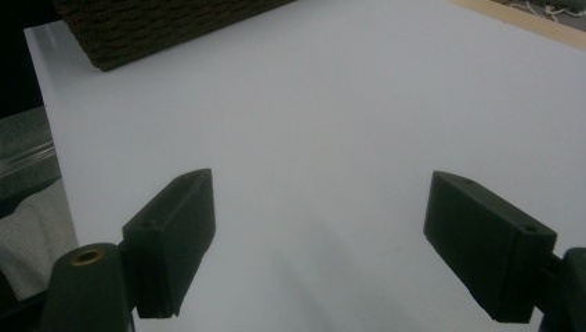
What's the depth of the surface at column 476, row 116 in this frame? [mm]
268 millimetres
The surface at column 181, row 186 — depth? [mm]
85 millimetres
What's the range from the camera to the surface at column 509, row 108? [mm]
273 millimetres
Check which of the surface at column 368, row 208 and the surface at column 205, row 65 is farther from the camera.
the surface at column 205, row 65
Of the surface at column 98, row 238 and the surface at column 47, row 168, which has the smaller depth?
the surface at column 98, row 238
